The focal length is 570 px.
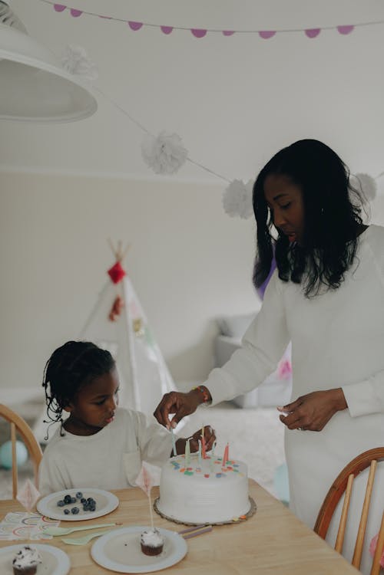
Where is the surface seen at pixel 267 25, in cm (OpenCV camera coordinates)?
(36, -126, 273)

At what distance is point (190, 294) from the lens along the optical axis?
5.92 metres

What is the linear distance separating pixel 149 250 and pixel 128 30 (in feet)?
10.2

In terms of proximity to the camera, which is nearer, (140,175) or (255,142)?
(255,142)

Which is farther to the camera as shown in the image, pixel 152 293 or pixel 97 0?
pixel 152 293

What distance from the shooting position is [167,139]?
80.0 inches

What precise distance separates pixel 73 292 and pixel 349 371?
4.53 m

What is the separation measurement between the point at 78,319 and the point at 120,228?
1.00 metres

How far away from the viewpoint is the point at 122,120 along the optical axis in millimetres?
4203

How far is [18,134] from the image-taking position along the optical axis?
451cm

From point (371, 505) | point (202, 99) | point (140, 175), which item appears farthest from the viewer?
point (140, 175)

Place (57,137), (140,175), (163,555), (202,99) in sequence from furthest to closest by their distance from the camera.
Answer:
(140,175) > (57,137) > (202,99) > (163,555)

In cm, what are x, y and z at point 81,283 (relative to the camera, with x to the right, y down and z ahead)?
(-109, -4, 560)

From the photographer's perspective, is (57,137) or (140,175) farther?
(140,175)

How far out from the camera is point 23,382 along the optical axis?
5.49 m

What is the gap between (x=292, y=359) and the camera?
4.84 feet

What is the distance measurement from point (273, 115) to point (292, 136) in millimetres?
492

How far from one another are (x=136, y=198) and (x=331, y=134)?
2104mm

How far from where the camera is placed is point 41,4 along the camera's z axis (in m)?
2.57

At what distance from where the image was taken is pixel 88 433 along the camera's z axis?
1593 millimetres

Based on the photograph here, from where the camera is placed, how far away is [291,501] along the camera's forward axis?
144 cm

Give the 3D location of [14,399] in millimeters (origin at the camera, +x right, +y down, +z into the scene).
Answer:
(-1687, 1072, 5414)

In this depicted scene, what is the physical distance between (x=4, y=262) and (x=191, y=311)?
1913mm
